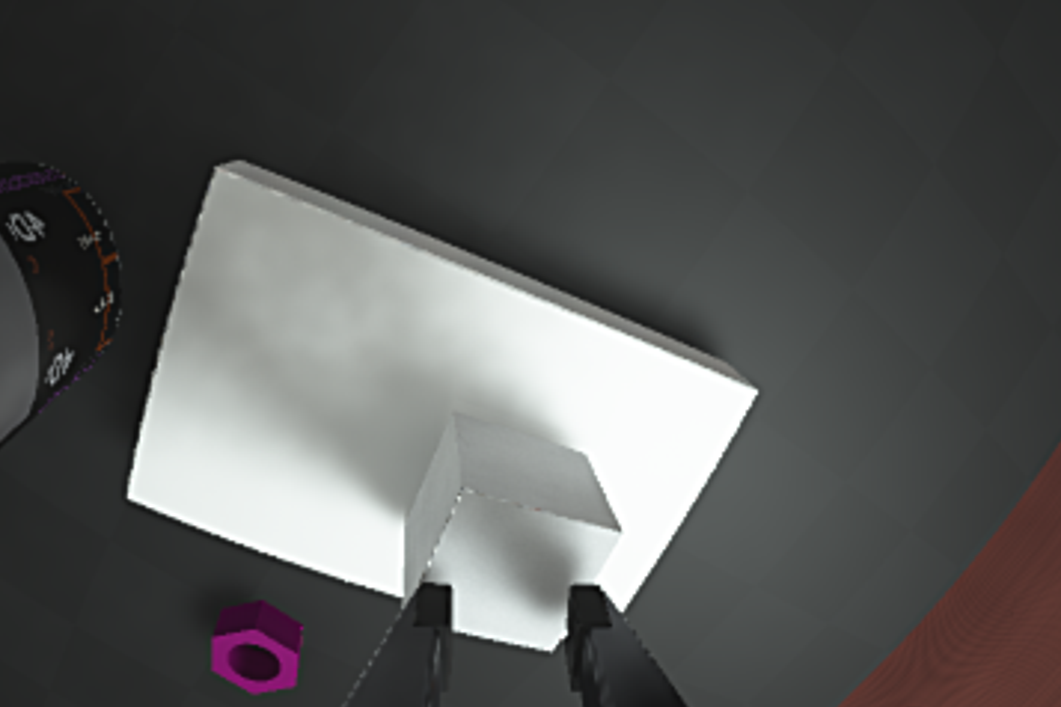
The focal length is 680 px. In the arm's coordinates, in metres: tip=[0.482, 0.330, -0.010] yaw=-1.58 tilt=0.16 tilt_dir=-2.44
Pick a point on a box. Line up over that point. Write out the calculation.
Box: at (372, 378)
Where the gripper would land: (507, 604)
Gap right in the picture: about -0.032 m
Gap up in the picture: about 0.045 m
Picture right, in the arm's axes = (cos(yaw), sin(yaw)) = (cos(-1.58), sin(-1.58)) = (-0.009, -1.000)
Picture up, in the arm's axes = (-sin(yaw), cos(yaw)) = (1.000, -0.009)
Move = gap right * picture right + gap up * picture up = -0.032 * (-0.009, -1.000) + 0.045 * (1.000, -0.009) = (0.045, 0.032) m
New position = tip + move = (0.482, 0.330) + (0.045, 0.032) = (0.527, 0.362) m
Distance to move = sqrt(0.045^2 + 0.032^2) = 0.055 m
Lined up already (within 0.02 m)? 0.055 >= 0.02, so no
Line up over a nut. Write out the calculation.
Nut: at (254, 660)
Where the gripper would land: (507, 604)
Gap right in the picture: about -0.090 m
Gap up in the picture: about -0.083 m
Picture right, in the arm's axes = (cos(yaw), sin(yaw)) = (cos(-1.58), sin(-1.58)) = (-0.009, -1.000)
Picture up, in the arm's axes = (-sin(yaw), cos(yaw)) = (1.000, -0.009)
Move = gap right * picture right + gap up * picture up = -0.090 * (-0.009, -1.000) + (-0.083) * (1.000, -0.009) = (-0.082, 0.091) m
New position = tip + move = (0.482, 0.330) + (-0.082, 0.091) = (0.400, 0.421) m
Distance to move = sqrt((-0.082)^2 + 0.091^2) = 0.122 m
Lined up already (within 0.02 m)? 0.122 >= 0.02, so no
